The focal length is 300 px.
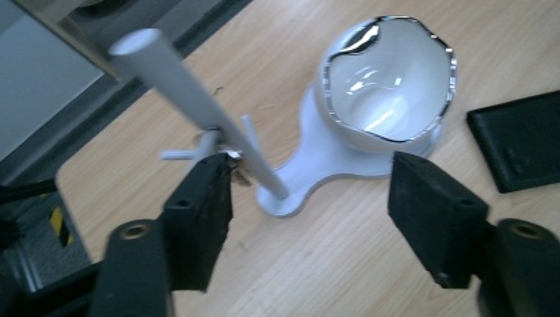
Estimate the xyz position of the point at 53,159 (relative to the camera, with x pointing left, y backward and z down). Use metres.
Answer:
(1.015, -1.311, 0.003)

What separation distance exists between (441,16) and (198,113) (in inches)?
15.06

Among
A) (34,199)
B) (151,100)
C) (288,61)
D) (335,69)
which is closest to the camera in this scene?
(335,69)

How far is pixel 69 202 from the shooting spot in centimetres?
43.3

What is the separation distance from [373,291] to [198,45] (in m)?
1.247

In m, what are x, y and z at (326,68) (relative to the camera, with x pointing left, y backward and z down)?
(-0.043, -0.274, -0.084)

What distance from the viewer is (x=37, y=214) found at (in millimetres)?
1251

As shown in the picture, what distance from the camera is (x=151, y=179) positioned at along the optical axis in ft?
1.347

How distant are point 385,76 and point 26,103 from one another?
140.0cm

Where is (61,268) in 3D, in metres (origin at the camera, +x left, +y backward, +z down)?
(0.837, -1.124, 0.424)

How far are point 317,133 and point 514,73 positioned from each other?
0.782 feet

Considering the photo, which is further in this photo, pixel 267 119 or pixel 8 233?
pixel 8 233

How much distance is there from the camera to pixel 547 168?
28.7 cm

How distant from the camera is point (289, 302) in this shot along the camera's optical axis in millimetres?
309

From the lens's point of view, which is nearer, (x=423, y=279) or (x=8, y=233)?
(x=423, y=279)

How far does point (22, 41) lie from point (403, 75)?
127.6 centimetres

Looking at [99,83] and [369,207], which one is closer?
[369,207]

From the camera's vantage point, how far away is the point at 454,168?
317 mm

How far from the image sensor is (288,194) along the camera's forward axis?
33.7cm

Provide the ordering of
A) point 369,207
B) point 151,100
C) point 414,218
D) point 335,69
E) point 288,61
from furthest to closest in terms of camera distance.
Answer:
1. point 151,100
2. point 288,61
3. point 369,207
4. point 335,69
5. point 414,218

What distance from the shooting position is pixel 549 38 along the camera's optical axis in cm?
34.4

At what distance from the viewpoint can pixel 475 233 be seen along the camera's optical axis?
2.70 inches

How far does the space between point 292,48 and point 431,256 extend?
0.403 meters
